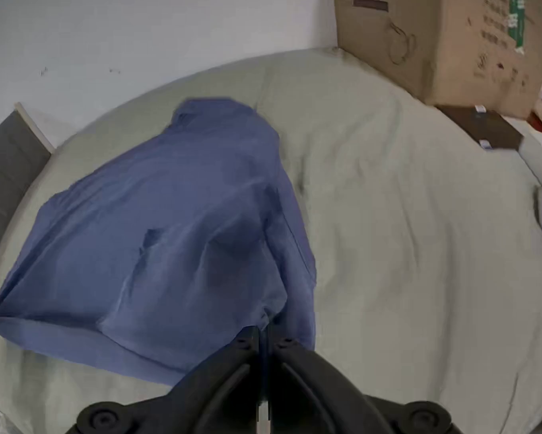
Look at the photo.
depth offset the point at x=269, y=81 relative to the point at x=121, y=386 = 37.2 cm
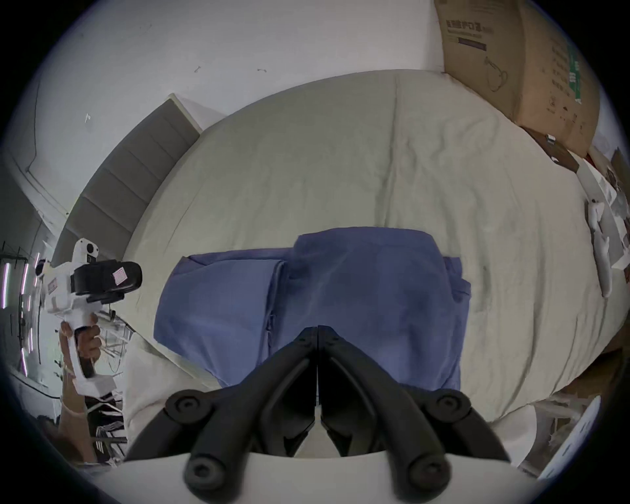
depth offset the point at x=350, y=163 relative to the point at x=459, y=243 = 10.8 cm
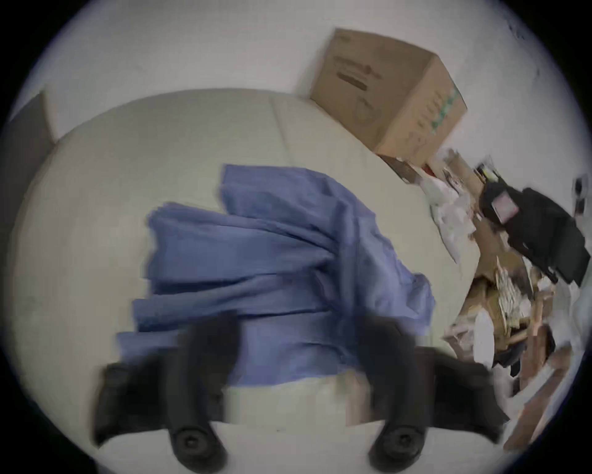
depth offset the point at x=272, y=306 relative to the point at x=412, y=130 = -34.7 cm
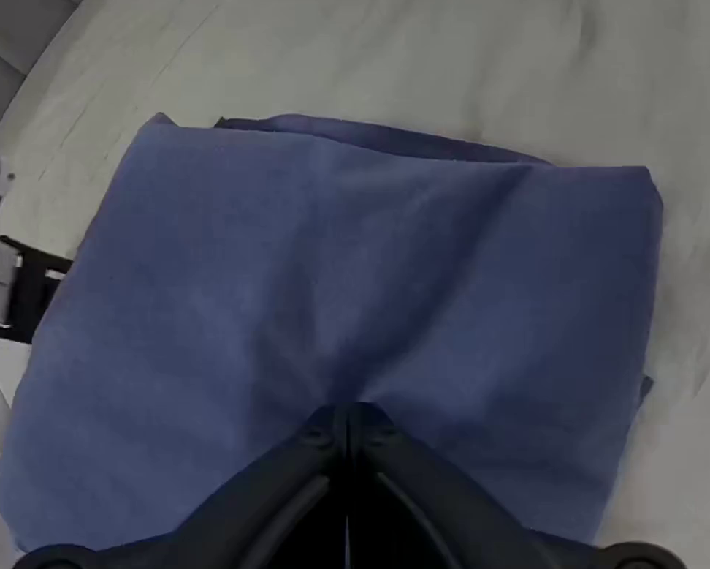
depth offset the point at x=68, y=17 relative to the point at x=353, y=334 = 39.0 cm
